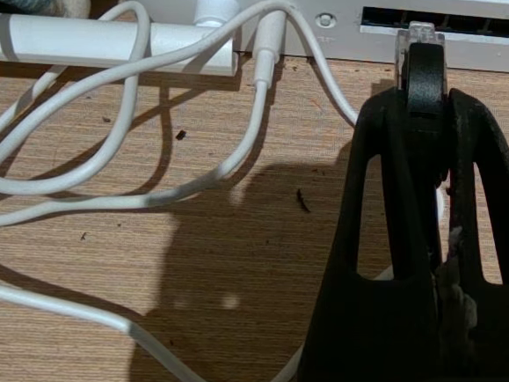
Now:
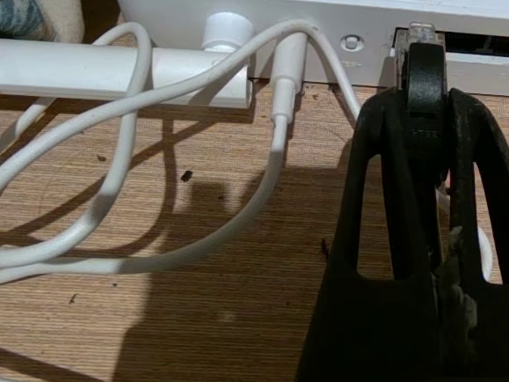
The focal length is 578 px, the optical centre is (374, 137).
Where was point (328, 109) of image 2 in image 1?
[306, 79]
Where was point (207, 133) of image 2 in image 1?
[198, 99]
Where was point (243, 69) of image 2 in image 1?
[229, 42]
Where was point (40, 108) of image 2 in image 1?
[53, 76]
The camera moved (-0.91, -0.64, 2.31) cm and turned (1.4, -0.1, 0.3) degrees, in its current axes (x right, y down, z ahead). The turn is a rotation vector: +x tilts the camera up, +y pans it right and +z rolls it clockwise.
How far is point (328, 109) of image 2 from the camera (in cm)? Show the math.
In image 1: (306, 79)
Lens distortion: small
Without the rotation = (306, 79) rotated by (-1.4, 0.1, -0.3) degrees = (307, 94)
Parallax in x = 307 − 328 = -21 px
Pixels from centre = 307 − 374 = -67 px
Depth = (focal length × move right − pixels from centre × move ahead) / parallax = (578 × (-0.91) − (-67) × 2.31) / (-21) = (-525.98 − (-154.77)) / (-21) = -371.21 / (-21) = 17.7 cm
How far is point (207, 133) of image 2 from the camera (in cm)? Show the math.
In image 1: (198, 99)
Lens distortion: small
Without the rotation = (198, 99) rotated by (-1.4, 0.1, -0.3) degrees = (199, 114)
Parallax in y = 114 − 133 = -19 px
Pixels from centre = 114 − 137 = -23 px
Depth = (focal length × move down − pixels from centre × move ahead) / parallax = (578 × (-0.64) − (-23) × 2.31) / (-19) = (-369.92 − (-53.13)) / (-19) = -316.79 / (-19) = 16.7 cm
